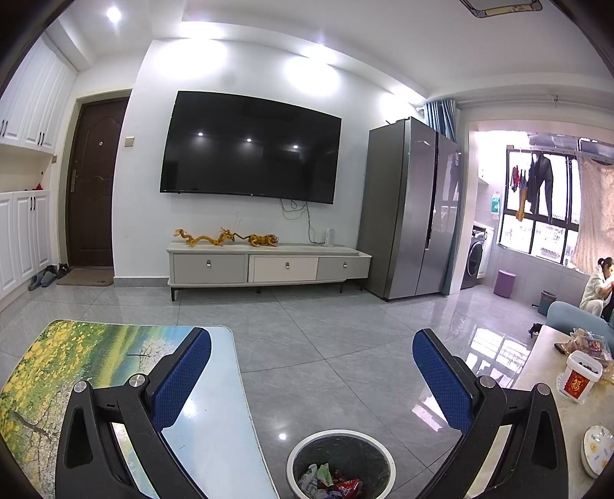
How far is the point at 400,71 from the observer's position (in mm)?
1909

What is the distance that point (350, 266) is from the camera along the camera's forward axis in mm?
2219

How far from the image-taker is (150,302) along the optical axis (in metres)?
1.49

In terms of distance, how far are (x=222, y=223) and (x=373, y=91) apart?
2.23 meters

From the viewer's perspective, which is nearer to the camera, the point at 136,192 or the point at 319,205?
the point at 136,192

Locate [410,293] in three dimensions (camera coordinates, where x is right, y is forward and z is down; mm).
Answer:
(996, 2228, 325)

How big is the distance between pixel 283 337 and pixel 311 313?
429 mm

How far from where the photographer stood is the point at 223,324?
1418 millimetres

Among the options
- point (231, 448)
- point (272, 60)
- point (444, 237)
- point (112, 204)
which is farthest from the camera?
point (444, 237)

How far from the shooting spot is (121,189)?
1.45 metres

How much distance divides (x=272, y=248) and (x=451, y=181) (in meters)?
1.99

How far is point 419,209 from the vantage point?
6.563 feet

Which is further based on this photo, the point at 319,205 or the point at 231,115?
the point at 319,205

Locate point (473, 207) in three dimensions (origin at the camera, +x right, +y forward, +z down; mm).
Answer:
(1962, 2323, -654)

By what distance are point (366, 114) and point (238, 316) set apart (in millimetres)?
2385

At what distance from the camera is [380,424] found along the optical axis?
761mm

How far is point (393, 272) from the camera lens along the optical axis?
6.768 ft
